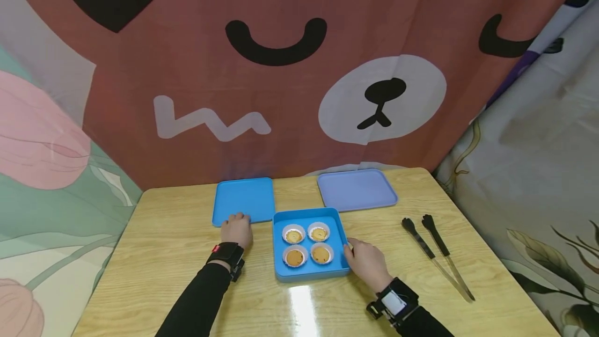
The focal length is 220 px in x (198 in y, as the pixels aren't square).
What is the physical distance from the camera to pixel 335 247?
1.911 ft

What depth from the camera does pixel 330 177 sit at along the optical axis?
0.766 m

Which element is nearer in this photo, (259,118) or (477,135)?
(259,118)

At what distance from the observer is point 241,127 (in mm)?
570

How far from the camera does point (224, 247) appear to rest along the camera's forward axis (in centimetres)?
47.3

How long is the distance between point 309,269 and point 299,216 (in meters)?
0.150

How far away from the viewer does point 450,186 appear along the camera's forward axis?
74.6 cm

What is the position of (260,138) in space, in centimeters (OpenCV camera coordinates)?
(-10.2, -9.4, 60.8)

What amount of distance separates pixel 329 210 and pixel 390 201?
0.710ft

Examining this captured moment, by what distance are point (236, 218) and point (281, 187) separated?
0.732 feet

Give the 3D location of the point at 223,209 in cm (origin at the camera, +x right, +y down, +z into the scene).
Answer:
(-22.7, 14.0, 67.7)

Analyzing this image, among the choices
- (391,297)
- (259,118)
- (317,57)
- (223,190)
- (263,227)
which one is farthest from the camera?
(223,190)

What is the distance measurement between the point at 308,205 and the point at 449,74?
524 mm

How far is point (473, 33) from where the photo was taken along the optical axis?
0.452m

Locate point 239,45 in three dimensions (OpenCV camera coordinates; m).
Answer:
(-0.109, -0.259, 0.419)

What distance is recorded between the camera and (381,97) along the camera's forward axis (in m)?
0.562

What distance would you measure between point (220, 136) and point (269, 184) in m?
0.250

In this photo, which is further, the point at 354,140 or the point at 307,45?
the point at 354,140

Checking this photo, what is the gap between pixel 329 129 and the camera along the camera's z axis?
0.619 metres

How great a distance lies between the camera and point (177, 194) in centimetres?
75.3

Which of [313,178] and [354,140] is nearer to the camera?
[354,140]

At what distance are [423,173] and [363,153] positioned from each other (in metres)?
0.258

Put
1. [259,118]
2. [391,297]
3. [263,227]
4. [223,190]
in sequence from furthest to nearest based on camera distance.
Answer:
1. [223,190]
2. [263,227]
3. [259,118]
4. [391,297]
